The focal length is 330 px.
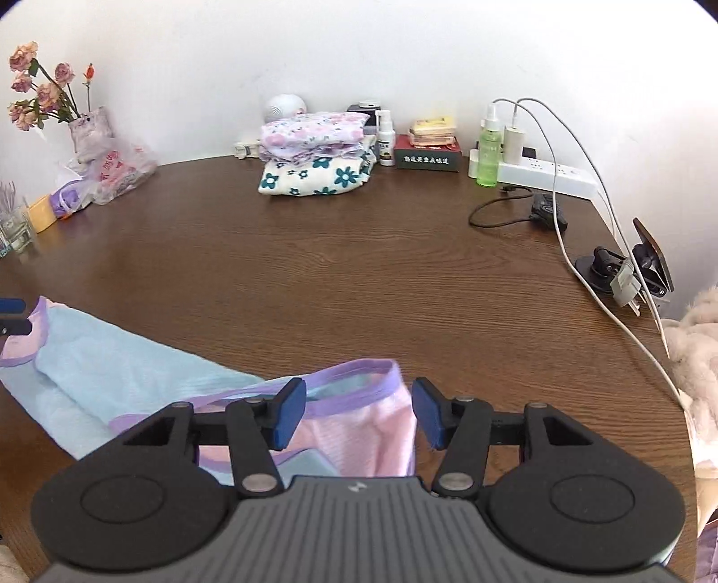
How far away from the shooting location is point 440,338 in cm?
25.5

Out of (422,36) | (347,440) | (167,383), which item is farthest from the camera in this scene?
(422,36)

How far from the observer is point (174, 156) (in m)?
0.731

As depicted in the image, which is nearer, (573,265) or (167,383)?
(167,383)

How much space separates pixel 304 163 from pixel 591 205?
1.460 feet

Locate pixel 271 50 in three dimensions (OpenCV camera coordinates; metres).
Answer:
(-0.175, -0.504, 0.510)

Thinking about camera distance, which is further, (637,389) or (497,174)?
(497,174)

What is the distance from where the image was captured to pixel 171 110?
640mm

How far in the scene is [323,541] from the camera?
4.2 centimetres

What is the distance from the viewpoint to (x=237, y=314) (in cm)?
29.2

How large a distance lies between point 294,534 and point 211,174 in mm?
696

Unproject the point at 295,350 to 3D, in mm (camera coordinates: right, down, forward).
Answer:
(-50, 36, 257)

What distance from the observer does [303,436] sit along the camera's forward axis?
0.199 metres

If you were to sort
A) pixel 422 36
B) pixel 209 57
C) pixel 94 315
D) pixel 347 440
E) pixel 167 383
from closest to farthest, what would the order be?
pixel 347 440, pixel 167 383, pixel 94 315, pixel 422 36, pixel 209 57

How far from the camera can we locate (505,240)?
34.9 cm

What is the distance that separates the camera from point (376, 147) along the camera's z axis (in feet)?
1.677

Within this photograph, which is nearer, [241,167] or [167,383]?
[167,383]

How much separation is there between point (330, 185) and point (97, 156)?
77.2 centimetres

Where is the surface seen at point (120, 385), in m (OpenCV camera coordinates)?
(-0.201, 0.068, 0.224)

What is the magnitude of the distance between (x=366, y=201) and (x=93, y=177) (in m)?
0.753

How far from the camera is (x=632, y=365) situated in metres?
0.211

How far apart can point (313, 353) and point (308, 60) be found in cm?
57.2

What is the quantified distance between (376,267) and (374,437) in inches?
7.00
